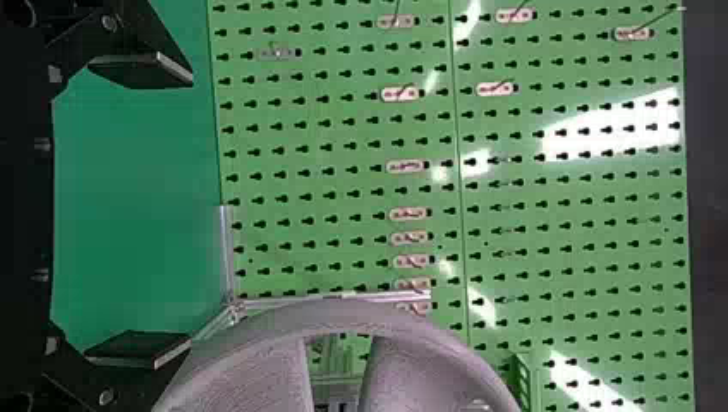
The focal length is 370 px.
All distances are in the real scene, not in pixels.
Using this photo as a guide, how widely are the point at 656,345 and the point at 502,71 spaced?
69.1cm

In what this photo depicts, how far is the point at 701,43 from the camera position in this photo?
84.5cm

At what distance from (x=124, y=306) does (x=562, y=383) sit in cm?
85.3

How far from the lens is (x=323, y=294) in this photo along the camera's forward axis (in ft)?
2.56

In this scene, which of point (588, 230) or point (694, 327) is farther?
point (694, 327)

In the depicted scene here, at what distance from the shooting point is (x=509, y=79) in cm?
77.6

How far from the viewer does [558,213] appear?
792 millimetres

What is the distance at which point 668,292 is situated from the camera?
0.81 meters

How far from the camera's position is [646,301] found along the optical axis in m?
0.81

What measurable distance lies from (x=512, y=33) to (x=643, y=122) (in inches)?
13.45

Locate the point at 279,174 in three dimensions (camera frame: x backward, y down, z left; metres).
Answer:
(-0.783, -0.073, 0.177)

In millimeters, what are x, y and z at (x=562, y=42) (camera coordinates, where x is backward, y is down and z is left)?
(-776, -352, -422)

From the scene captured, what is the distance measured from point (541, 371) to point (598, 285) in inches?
8.83

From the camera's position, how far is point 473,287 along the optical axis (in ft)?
2.60

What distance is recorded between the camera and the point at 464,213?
2.573ft

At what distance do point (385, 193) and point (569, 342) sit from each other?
51.8 cm

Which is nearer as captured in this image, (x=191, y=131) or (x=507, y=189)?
(x=191, y=131)

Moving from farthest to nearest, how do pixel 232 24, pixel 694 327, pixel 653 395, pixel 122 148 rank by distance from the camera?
pixel 694 327, pixel 653 395, pixel 232 24, pixel 122 148

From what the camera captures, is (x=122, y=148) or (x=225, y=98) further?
(x=225, y=98)

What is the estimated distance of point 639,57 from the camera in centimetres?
78.3

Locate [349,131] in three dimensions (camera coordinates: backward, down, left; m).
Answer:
(-0.770, -0.160, 0.028)

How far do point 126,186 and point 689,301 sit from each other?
1095 mm

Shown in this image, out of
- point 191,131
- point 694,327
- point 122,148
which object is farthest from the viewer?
point 694,327
